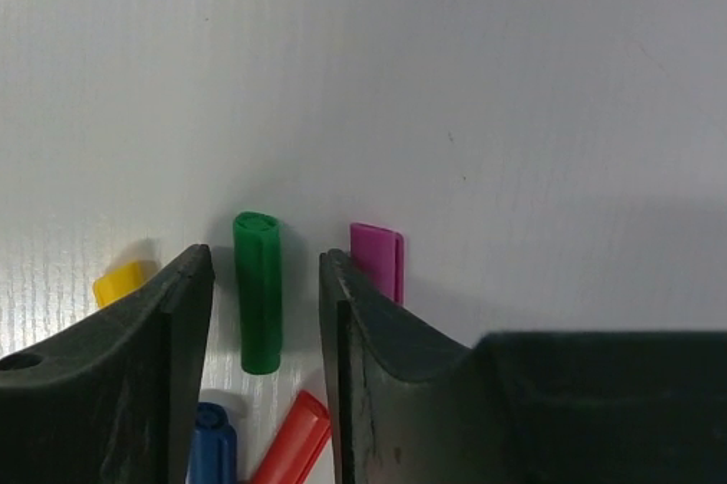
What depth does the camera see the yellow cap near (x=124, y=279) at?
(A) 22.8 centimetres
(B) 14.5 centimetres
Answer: B
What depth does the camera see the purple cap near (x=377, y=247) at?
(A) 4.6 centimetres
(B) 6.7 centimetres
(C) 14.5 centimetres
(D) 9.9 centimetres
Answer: C
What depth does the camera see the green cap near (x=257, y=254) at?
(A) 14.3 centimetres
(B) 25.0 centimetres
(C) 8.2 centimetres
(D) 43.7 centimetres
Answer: A
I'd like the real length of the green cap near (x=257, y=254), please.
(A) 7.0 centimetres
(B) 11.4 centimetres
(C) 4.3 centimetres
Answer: C
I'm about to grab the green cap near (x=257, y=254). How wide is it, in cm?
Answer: 1.1 centimetres
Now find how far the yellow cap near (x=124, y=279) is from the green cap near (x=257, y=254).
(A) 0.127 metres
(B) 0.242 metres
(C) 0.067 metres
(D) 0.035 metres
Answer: D
